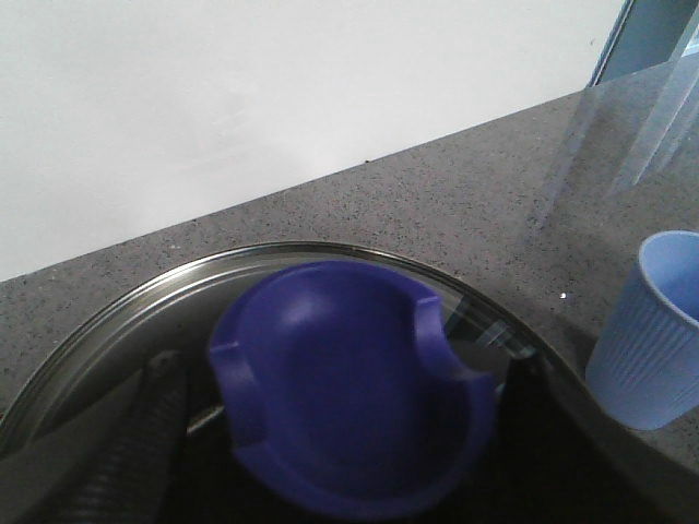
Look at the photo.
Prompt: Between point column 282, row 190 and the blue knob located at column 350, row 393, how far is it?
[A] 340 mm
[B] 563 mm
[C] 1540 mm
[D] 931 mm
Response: [A] 340 mm

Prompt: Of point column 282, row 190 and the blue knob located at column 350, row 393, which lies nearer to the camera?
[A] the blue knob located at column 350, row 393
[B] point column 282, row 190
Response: [A] the blue knob located at column 350, row 393

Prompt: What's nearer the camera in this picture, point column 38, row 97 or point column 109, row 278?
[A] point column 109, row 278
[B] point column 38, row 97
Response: [B] point column 38, row 97

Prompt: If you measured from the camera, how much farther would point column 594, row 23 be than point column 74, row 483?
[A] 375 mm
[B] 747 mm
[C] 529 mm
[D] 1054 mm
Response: [C] 529 mm

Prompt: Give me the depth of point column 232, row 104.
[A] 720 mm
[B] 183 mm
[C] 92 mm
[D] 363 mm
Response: [D] 363 mm

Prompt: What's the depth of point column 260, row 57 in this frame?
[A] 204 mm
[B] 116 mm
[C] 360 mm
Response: [C] 360 mm

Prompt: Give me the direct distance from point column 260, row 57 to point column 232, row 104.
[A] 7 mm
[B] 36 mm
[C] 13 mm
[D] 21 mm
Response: [B] 36 mm

